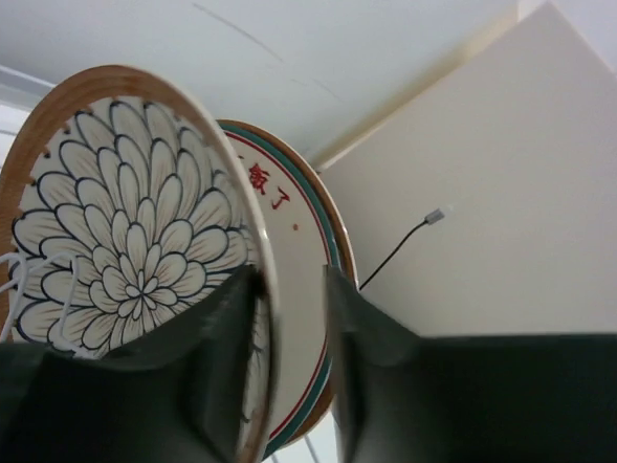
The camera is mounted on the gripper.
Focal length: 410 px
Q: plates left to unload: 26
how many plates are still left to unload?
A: 26 plates
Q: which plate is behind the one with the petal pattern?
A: the one with red characters and a green band
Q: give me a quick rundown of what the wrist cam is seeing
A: Two plates are standing on edge at the left and centre, one with a black-on-white petal pattern and one behind it with red characters and a green band. The dark gripper fingers are at the bottom, and the background is mostly pale surfaces with a thin dark cable or rod on the right. Some white wire shows at the left edge.
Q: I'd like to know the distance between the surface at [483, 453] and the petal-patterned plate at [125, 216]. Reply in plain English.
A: The estimated distance from the petal-patterned plate at [125, 216] to the surface at [483, 453] is 18.3 cm.
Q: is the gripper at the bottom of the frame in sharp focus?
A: No, the dark gripper fingers at the bottom are blurry.
